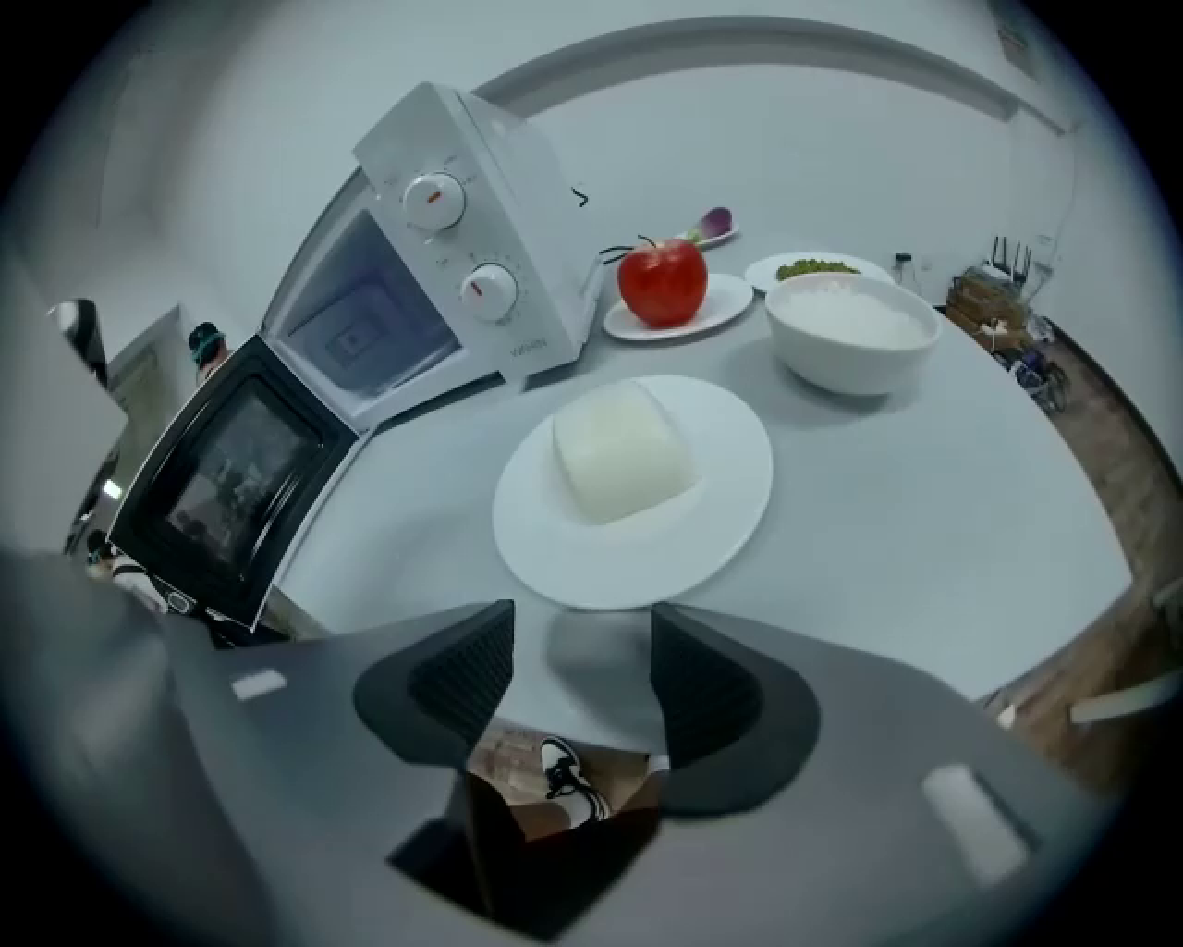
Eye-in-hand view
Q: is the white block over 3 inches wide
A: no
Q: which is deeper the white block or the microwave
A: the microwave
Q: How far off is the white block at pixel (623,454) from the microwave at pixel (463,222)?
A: 7.6 inches
